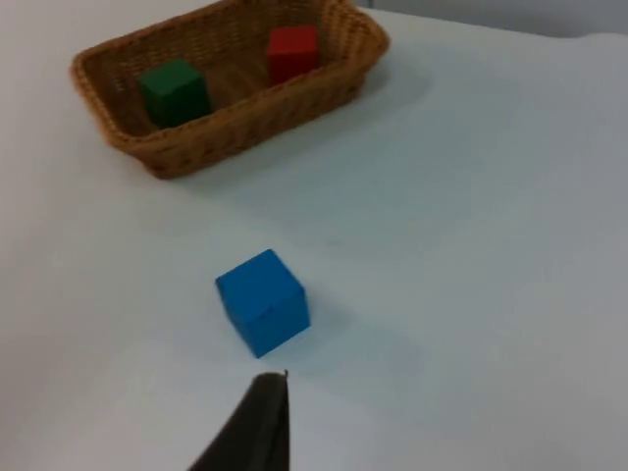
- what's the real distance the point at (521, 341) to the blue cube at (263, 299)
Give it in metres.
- Looks like 0.189 m.
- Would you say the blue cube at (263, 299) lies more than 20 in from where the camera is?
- no
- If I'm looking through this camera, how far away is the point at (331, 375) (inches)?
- Roughly 17.0 in from the viewpoint.
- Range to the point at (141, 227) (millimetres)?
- About 546 mm from the camera.
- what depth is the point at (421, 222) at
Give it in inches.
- Depth: 20.5 in.
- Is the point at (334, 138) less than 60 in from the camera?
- yes
